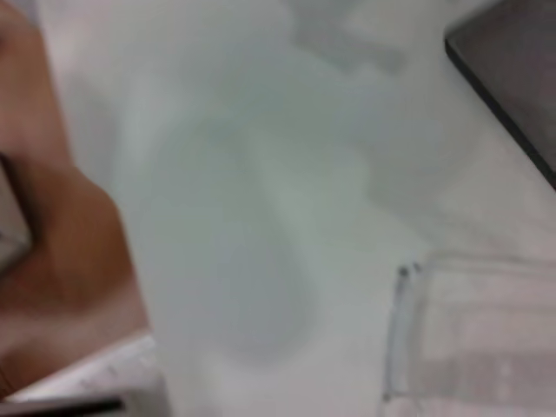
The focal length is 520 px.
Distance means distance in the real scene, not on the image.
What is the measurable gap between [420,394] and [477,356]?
0.037m

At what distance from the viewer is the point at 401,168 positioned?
32.6cm

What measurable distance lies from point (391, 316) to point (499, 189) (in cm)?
9.7

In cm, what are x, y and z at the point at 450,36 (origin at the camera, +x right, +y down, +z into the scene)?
(10.0, -10.4, 32.0)

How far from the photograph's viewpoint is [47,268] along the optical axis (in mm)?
1281

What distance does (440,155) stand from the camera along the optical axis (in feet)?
1.053

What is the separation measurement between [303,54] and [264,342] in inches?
7.69

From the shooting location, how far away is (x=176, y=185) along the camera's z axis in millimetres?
366

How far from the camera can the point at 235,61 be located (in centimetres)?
37.8

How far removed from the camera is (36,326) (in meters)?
1.250

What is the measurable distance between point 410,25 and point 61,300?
3.734 ft

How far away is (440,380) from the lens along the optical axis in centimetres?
29.3

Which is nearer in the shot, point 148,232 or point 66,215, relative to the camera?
point 148,232

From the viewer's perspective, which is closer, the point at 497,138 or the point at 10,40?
the point at 497,138

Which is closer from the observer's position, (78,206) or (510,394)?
(510,394)

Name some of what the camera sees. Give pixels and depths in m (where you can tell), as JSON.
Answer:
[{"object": "case", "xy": [512, 78], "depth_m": 0.303}, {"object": "glasses", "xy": [401, 334]}]

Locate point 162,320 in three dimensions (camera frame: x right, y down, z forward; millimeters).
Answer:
(-79, 72, 345)

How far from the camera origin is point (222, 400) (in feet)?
1.059
